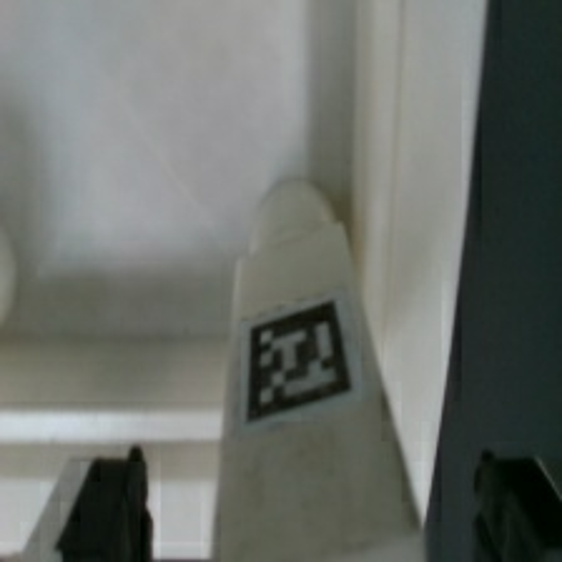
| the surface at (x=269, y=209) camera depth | 0.133 m |
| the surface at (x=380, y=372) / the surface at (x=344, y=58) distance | 0.071 m |
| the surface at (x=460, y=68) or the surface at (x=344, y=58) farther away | the surface at (x=344, y=58) |
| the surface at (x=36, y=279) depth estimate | 0.141 m |
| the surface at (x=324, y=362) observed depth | 0.081 m |
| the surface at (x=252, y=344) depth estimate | 0.090 m |
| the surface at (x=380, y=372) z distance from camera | 0.077 m |
